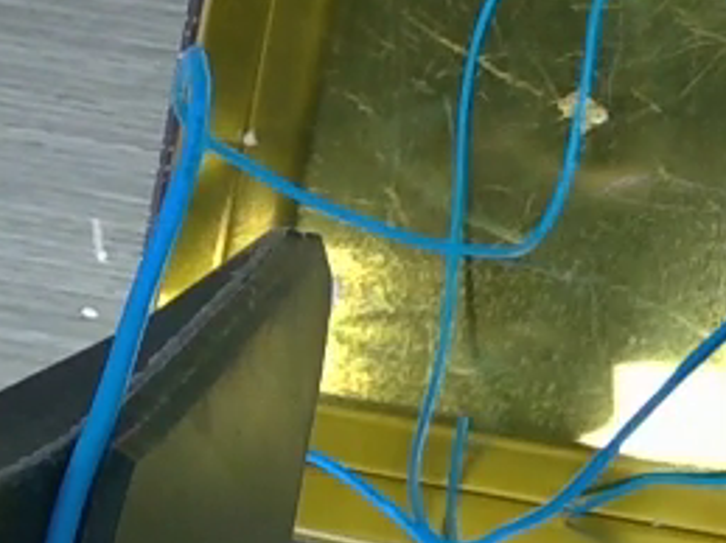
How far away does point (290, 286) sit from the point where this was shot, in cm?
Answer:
13.5 centimetres
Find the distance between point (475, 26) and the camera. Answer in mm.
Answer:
255 millimetres
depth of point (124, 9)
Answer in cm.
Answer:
27.5 centimetres
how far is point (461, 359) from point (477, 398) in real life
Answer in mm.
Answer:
10 millimetres
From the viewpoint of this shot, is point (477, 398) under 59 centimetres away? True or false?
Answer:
true
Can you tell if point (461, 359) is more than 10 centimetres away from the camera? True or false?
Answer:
true
